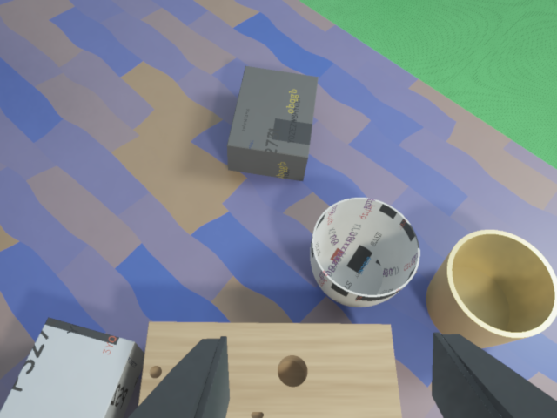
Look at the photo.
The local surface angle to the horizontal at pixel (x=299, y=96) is 0 degrees.
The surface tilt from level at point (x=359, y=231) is 71 degrees.
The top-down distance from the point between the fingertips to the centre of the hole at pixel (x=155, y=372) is 4in.
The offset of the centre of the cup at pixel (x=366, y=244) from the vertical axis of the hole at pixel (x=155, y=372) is 8in.
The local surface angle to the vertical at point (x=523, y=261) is 4 degrees.
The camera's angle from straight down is 29 degrees.
